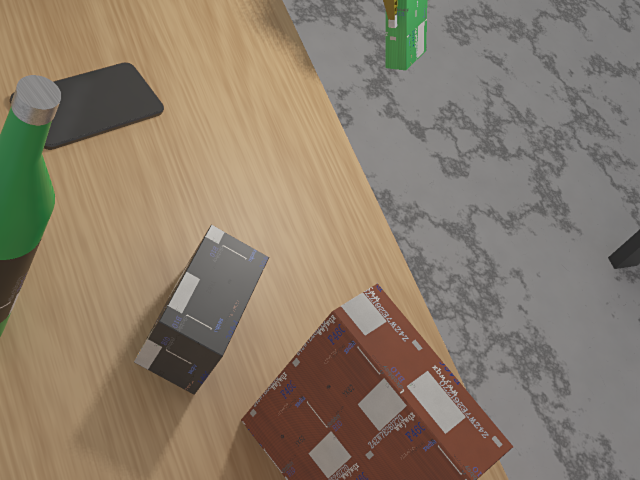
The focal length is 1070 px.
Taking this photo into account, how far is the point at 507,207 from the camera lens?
7.960ft

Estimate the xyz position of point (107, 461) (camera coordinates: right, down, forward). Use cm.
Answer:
(-18.3, 19.0, 92.1)

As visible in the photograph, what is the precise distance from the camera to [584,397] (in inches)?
86.29

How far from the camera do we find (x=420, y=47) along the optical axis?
1.346 metres

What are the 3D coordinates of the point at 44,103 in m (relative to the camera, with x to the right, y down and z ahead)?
(-0.185, -0.092, 0.718)

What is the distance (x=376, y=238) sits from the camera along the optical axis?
1208 millimetres

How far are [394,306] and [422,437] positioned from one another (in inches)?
4.40

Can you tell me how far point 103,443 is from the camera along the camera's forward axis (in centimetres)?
92.8

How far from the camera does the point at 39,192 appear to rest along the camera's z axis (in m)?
0.784

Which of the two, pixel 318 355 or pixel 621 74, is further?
pixel 621 74

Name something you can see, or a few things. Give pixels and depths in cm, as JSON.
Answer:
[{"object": "phone", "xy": [100, 104], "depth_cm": 113.5}]

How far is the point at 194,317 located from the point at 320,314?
0.650 ft

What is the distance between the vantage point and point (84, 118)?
3.656 feet

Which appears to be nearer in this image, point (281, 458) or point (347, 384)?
point (347, 384)

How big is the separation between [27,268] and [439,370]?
1.118 feet

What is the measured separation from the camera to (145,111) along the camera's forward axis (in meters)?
1.156

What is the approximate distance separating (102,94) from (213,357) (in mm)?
356

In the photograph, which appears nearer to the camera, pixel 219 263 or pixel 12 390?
pixel 12 390
